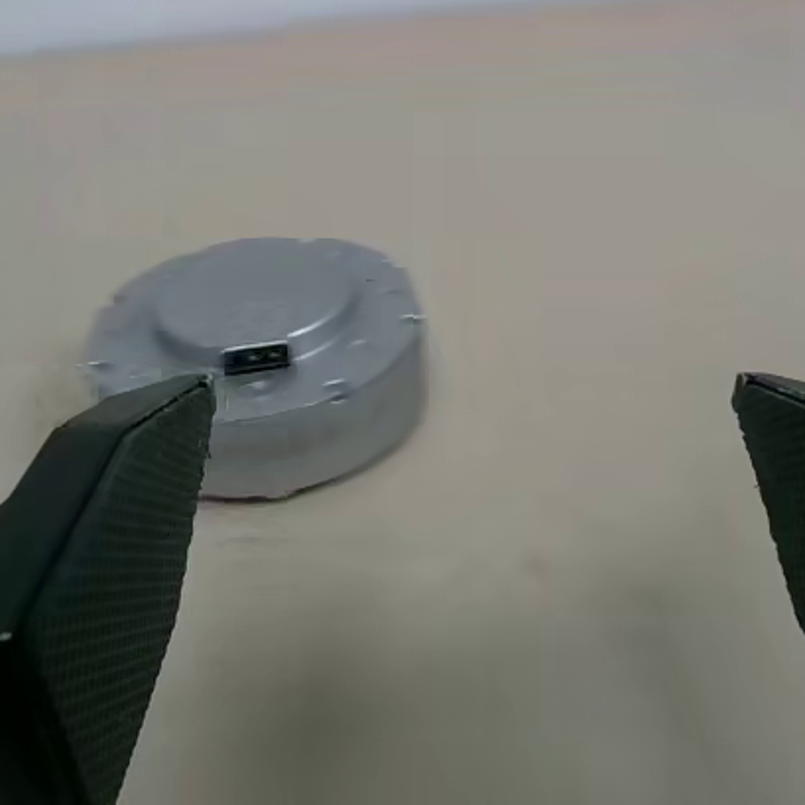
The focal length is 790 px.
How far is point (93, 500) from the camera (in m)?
0.065
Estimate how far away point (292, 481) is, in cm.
18.6
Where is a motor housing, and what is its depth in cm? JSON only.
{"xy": [313, 430], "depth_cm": 18.0}
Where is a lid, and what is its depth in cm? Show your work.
Position in the image: (254, 302)
Endpoints: (87, 369), (426, 369)
Size in pixels = 426 - 87 = 339 px
Physical size ≈ 8.2 cm
Depth = focal length · physical size / size in pixels = 790 · 8.2 / 339 = 19.1 cm
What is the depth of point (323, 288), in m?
0.202
